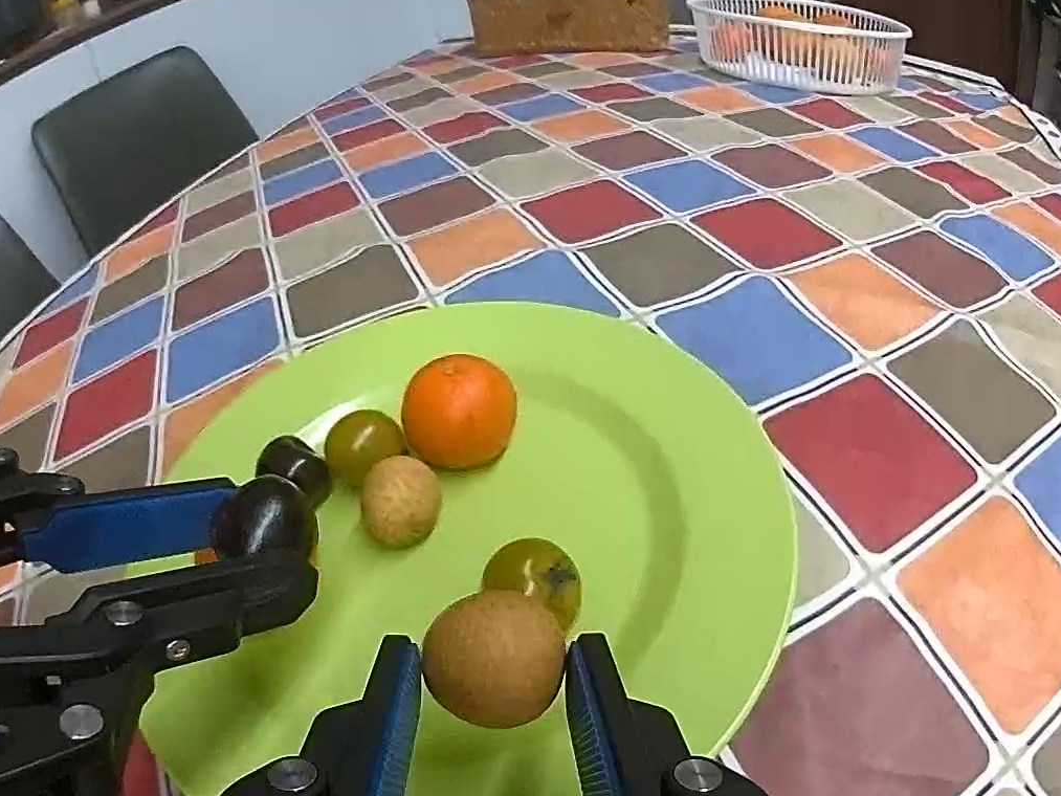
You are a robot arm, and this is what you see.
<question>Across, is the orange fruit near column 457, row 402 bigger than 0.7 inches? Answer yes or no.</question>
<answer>Yes</answer>
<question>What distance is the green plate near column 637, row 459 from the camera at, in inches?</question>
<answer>Depth: 8.4 inches.</answer>
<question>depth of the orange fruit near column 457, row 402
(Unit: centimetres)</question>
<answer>Somewhere near 20.9 centimetres.</answer>
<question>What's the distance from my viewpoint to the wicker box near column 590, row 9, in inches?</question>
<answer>Roughly 25.3 inches.</answer>
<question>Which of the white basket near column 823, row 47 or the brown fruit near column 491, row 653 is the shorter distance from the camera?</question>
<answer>Looks like the brown fruit.</answer>
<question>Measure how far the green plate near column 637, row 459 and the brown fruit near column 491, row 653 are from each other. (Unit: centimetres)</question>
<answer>I get 11.7 centimetres.</answer>
